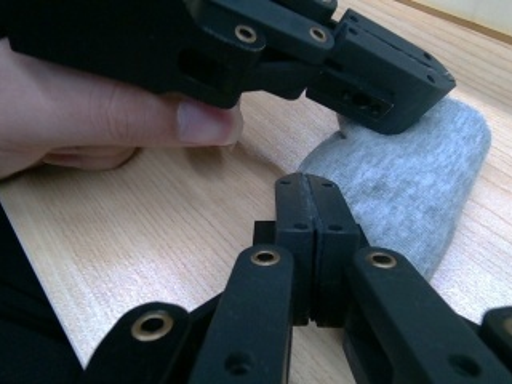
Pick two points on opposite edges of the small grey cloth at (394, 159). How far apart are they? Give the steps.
Real span: about 4.4 cm
Endpoints: (341, 128), (465, 202)
Span in the image = sqrt((465 - 341)^2 + (202 - 128)^2) = 144 px
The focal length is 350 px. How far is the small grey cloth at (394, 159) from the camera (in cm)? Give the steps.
Distance from the camera = focal length * real span / span in the image = 350 * 4.4 / 144 = 10.7 cm
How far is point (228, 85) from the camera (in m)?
0.083
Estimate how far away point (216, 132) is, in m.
0.101
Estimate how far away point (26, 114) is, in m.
0.093
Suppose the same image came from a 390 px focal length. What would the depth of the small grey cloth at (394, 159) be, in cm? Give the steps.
Distance from the camera = focal length * real span / span in the image = 390 * 4.4 / 144 = 11.9 cm
